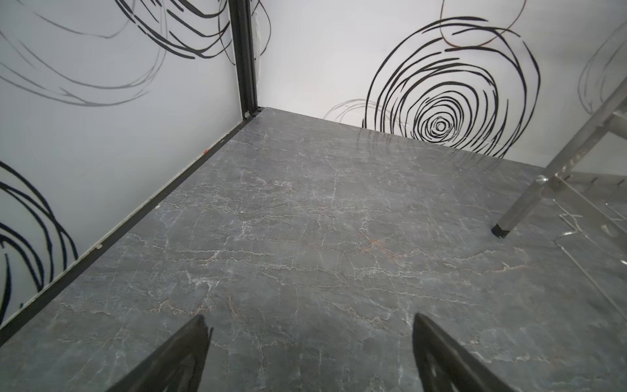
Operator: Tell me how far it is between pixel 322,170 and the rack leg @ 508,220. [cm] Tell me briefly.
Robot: Pixel 322,170 and the rack leg @ 508,220 sit about 25 cm from each other.
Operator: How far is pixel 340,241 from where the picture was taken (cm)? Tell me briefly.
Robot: Measured from the camera, pixel 340,241 is 25 cm away.
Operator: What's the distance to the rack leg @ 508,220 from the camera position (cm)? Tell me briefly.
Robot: The distance between the lens and the rack leg @ 508,220 is 27 cm.
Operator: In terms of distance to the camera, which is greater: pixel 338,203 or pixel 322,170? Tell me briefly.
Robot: For pixel 338,203 versus pixel 322,170, the deeper object is pixel 322,170.
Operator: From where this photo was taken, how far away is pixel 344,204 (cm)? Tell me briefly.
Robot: From where the picture was taken, pixel 344,204 is about 30 cm away.
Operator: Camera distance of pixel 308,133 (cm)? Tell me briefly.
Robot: In this image, the depth of pixel 308,133 is roughly 43 cm.
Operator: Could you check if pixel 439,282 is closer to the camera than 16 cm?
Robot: No.
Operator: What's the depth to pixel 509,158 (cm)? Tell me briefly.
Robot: The depth of pixel 509,158 is 47 cm.
